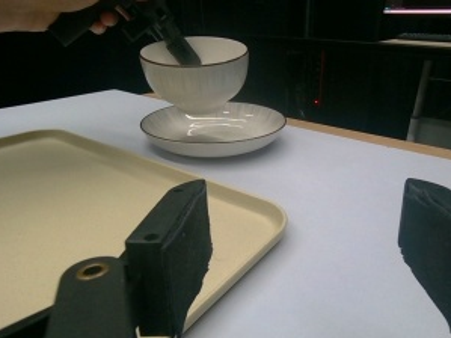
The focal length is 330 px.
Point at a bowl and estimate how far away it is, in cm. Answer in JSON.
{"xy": [196, 86], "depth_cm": 34.3}
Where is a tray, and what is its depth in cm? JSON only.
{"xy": [56, 192], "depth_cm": 29.7}
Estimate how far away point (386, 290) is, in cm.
20.5
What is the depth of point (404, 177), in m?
0.35
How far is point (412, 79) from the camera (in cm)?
157.1
